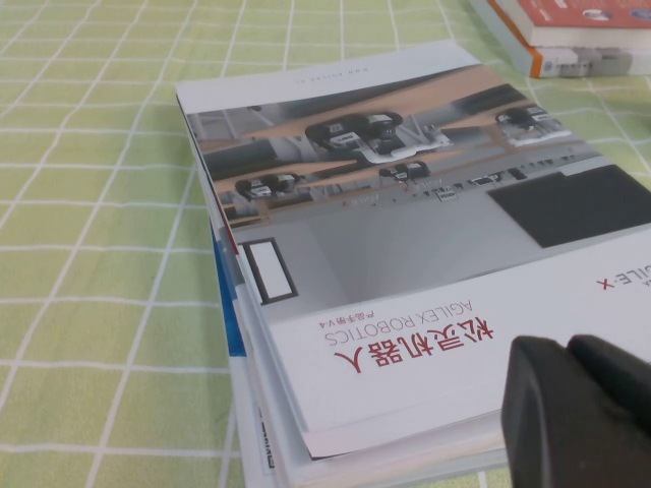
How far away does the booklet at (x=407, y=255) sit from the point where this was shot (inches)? around 11.1 inches
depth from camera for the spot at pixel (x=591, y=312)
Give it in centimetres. around 24.9 centimetres
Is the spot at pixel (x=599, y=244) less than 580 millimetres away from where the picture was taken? yes
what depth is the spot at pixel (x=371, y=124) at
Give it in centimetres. around 38.3 centimetres
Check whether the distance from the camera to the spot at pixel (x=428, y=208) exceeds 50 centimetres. no
